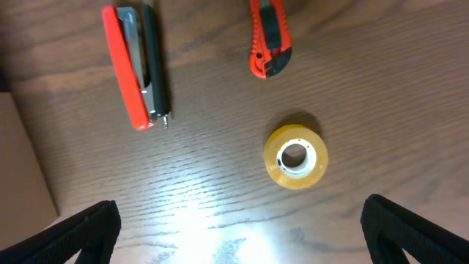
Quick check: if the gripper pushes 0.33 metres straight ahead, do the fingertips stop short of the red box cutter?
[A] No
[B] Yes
A
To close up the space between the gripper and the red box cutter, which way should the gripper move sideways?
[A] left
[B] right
B
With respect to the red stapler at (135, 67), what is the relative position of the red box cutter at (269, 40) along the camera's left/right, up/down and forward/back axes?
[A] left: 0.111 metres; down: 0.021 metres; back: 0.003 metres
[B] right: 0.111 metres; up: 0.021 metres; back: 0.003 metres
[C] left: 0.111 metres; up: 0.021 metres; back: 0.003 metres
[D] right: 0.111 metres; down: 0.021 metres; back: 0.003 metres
B
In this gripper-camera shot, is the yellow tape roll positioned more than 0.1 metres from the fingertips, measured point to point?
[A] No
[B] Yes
B
